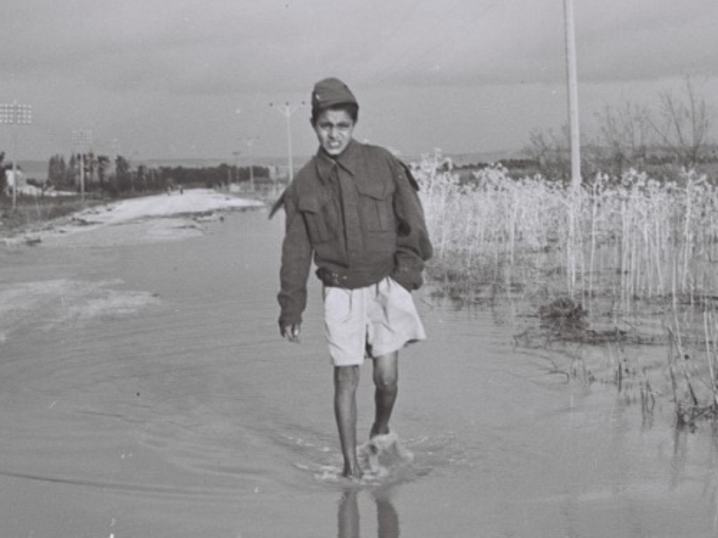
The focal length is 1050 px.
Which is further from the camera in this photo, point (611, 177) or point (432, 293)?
point (611, 177)

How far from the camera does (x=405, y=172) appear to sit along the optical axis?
17.2 ft

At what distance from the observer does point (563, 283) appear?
14.5m

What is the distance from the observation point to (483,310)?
1193 centimetres

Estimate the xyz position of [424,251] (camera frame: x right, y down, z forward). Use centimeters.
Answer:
(33, -9, 528)

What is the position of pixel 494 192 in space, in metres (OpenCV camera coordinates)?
(2.81, -1.58, 21.72)

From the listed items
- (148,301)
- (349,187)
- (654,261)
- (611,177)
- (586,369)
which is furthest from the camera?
(611,177)

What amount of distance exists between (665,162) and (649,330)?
1793cm

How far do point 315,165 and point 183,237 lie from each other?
81.4 ft

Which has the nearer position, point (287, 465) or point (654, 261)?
point (287, 465)

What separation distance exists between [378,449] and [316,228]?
1.27m

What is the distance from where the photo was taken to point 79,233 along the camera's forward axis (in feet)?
110

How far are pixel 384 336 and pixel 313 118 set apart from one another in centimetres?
114

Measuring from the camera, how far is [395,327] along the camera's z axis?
17.1 ft

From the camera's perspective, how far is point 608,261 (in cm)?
1798

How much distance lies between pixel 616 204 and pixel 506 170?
3627 millimetres

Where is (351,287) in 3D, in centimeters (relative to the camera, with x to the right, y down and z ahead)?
(-4, 9, 510)

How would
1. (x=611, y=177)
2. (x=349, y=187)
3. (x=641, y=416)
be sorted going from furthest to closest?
(x=611, y=177) → (x=641, y=416) → (x=349, y=187)

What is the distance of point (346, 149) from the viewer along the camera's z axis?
503cm

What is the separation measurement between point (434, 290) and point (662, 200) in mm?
3914

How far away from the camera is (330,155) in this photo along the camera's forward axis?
5.03 m

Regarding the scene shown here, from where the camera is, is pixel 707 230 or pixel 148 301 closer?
pixel 148 301

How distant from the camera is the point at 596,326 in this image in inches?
405
